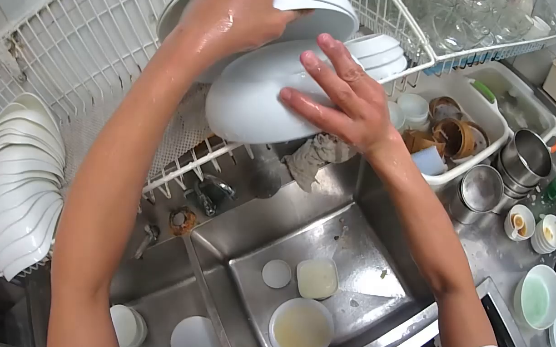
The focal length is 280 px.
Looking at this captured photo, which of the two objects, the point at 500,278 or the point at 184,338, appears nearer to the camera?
the point at 500,278

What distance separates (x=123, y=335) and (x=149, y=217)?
53.5cm

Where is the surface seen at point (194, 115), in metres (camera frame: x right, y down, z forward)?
(-0.132, -0.093, 0.421)

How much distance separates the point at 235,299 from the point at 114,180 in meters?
0.944

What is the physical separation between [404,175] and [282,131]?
0.163 meters

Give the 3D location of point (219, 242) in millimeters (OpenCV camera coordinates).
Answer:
(-237, 276, 1080)

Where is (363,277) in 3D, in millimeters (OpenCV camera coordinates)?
(332, 403, 996)

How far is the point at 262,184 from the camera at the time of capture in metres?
0.830

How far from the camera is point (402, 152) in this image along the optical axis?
322mm

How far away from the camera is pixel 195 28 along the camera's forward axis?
189mm

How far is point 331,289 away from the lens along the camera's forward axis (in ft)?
3.196

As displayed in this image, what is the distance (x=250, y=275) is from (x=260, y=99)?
36.17 inches

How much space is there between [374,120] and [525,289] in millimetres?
713

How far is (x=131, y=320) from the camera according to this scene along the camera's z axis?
0.883 m

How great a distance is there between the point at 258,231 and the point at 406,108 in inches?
28.28

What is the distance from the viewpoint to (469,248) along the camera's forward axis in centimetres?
65.4

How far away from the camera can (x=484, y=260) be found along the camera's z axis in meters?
0.619

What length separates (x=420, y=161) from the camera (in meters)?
0.625

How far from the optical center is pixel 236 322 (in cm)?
94.0
